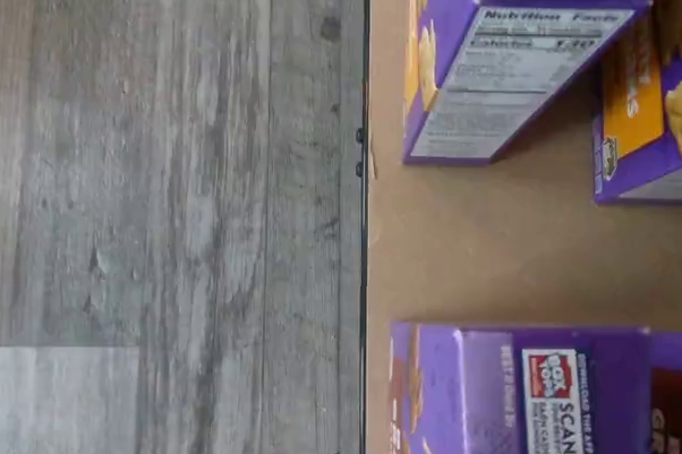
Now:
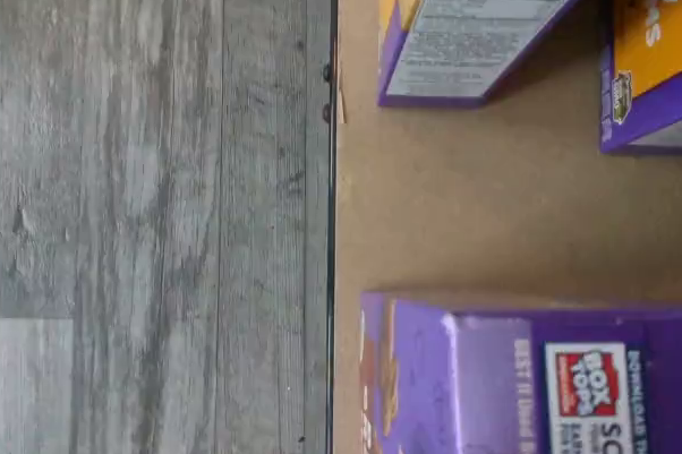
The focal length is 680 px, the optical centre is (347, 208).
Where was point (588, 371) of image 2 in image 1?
[551, 368]
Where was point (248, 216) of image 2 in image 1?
[290, 257]
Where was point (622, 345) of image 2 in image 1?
[574, 350]
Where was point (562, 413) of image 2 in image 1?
[533, 395]
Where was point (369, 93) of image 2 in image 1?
[396, 153]
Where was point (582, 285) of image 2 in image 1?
[581, 318]
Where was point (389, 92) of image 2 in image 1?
[413, 154]
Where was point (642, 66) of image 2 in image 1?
[625, 133]
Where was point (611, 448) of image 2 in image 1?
[566, 419]
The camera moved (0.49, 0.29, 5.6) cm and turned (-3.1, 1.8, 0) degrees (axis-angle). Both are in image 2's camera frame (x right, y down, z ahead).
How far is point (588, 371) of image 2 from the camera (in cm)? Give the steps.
Same point in image 1: (551, 368)
Lens distortion: small
Corrected for the turn = (551, 368) rotated by (3.1, -1.8, 0) degrees = (526, 328)
Parallax in x = 526 − 588 = -62 px
Pixels from centre = 526 − 347 = 179 px
Depth = (focal length × move right − pixels from centre × move ahead) ÷ parallax = (680 × 0.49 − 179 × 5.6) ÷ (-62) = (333.2 − 1002.4) ÷ (-62) = -669.2 ÷ (-62) = 10.8 cm
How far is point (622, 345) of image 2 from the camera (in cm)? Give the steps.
Same point in image 1: (574, 350)
Lens distortion: small
Corrected for the turn = (574, 350) rotated by (3.1, -1.8, 0) degrees = (548, 311)
Parallax in x = 548 − 622 = -74 px
Pixels from centre = 548 − 347 = 201 px
Depth = (focal length × move right − pixels from centre × move ahead) ÷ parallax = (680 × 0.49 − 201 × 5.6) ÷ (-74) = (333.2 − 1125.6) ÷ (-74) = -792.4 ÷ (-74) = 10.7 cm
